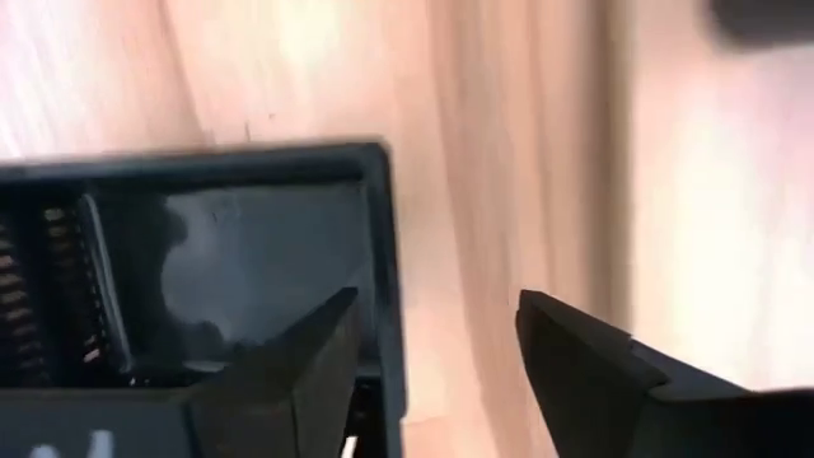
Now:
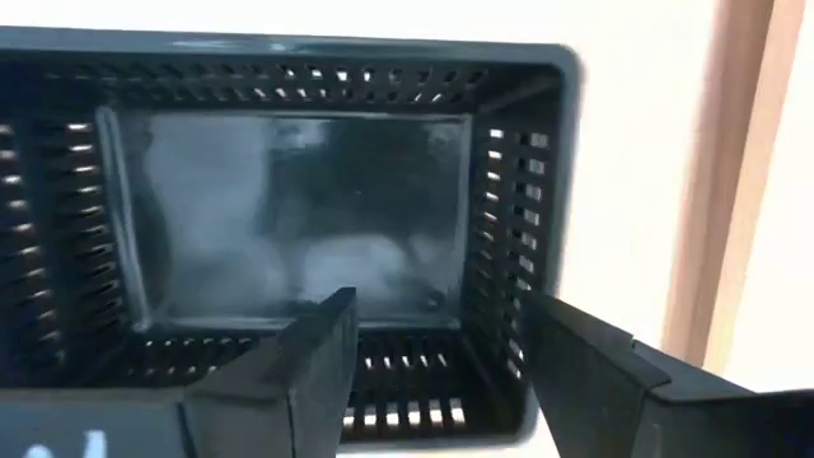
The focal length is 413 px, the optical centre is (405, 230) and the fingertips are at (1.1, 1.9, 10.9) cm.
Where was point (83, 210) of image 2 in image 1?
[74, 277]
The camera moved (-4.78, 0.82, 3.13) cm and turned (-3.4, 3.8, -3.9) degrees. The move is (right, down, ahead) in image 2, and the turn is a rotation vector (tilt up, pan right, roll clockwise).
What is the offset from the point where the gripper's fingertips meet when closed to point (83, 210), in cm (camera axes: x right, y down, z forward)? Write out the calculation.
In image 1: (74, 277)
Lens distortion: small
With the camera's turn undone = (74, 277) rotated by (3.4, -3.8, 3.9) degrees = (26, 230)
Disparity in x = 26 - 83 = -57 px
Pixels from centre = 26 - 405 = -379 px
Depth = (focal length * move right - pixels from centre * move ahead) / disparity = (413 * (-4.78) - (-379) * 3.13) / (-57) = (-1974.14 - (-1186.27)) / (-57) = -787.87 / (-57) = 13.8 cm
Right of the camera = (x - centre x) * depth / focal length = (83 - 405) * 13.8 / 413 = -10.8 cm
Down from the camera = (y - centre y) * depth / focal length = (210 - 230) * 13.8 / 413 = -0.7 cm
From the fingertips = (right, down, depth) - fingertips = (-10.8, -0.7, 13.8) - (1.1, 1.9, 10.9) = (-11.9, -2.6, 2.9) cm
Is that point where the fingertips would close? no
